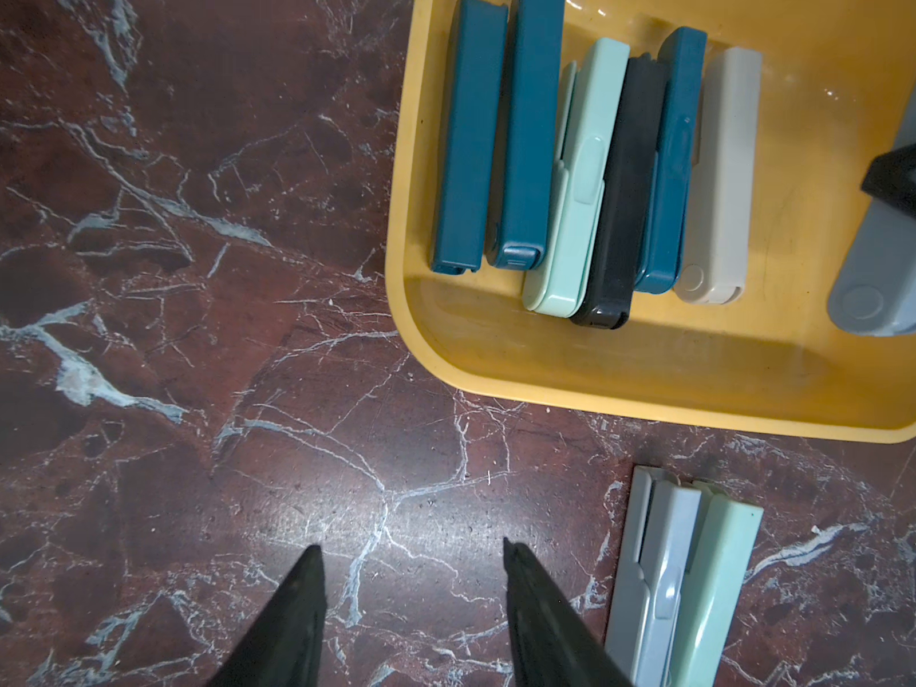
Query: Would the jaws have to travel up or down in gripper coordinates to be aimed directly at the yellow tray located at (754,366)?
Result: down
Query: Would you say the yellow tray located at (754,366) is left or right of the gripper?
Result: right
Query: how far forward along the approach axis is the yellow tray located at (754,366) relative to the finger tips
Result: 0.185 m
